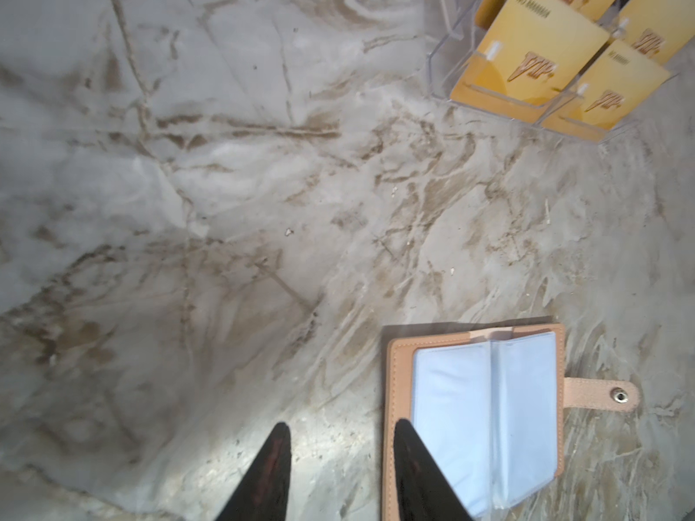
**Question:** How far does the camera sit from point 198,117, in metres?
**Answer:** That's 0.117 metres.

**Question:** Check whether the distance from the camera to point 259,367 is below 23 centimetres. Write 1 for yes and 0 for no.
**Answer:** 1

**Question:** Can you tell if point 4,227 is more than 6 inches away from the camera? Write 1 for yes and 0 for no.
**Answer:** 0

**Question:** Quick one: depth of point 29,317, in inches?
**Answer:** I'd estimate 3.6 inches.

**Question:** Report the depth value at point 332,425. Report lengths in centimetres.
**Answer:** Roughly 13.7 centimetres.

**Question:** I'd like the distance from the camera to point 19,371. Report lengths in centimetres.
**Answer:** It's roughly 8.9 centimetres from the lens.

